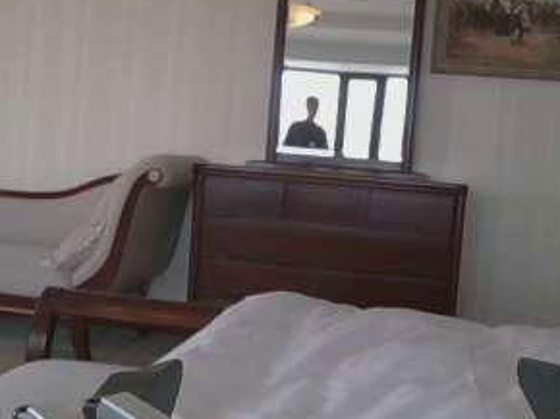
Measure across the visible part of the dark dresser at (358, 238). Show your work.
Physical size ~ 111.6 cm
Edge pixels: (194, 229), (460, 245)
Apparent size = sqrt((460 - 194)**2 + (245 - 229)**2) = 266 px
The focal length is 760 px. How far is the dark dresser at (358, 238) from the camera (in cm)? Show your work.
Distance from the camera = focal length * physical size / apparent size = 760 * 111.6 / 266 = 318.9 cm
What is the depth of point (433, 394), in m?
1.091
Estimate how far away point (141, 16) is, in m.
3.707
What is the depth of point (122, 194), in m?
3.048
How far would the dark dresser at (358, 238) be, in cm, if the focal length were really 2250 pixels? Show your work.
Distance from the camera = focal length * physical size / apparent size = 2250 * 111.6 / 266 = 944.0 cm
